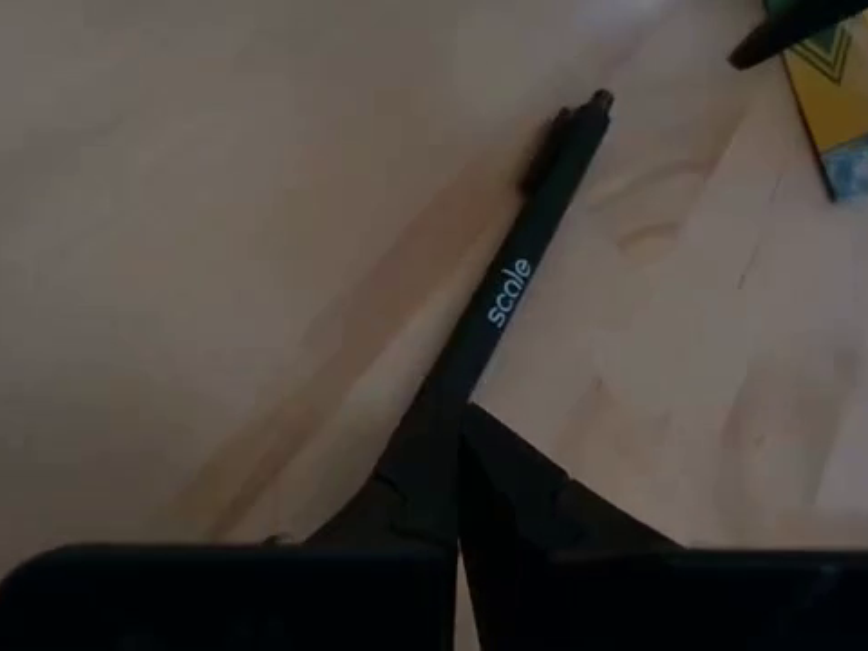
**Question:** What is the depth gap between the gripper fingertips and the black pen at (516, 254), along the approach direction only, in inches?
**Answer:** 1.6

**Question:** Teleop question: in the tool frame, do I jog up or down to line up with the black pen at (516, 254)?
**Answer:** up

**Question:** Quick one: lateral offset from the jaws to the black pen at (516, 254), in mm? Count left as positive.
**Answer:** -16

